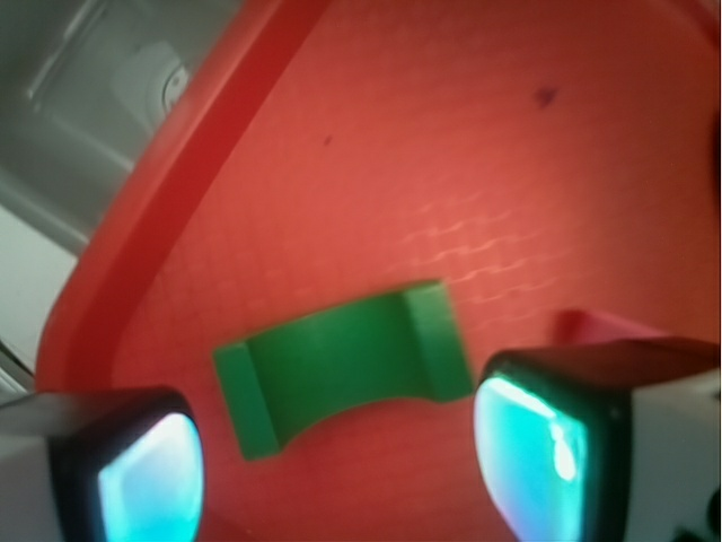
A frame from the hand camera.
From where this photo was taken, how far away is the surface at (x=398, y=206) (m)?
Approx. 0.129 metres
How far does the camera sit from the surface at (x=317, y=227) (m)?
Approx. 0.128 metres
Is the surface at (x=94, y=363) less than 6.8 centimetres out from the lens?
No
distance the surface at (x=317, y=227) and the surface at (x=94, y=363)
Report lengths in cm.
Approx. 8.5 centimetres
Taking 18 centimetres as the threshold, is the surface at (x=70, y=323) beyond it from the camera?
No
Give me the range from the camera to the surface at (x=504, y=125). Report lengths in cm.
Approx. 13.0 centimetres
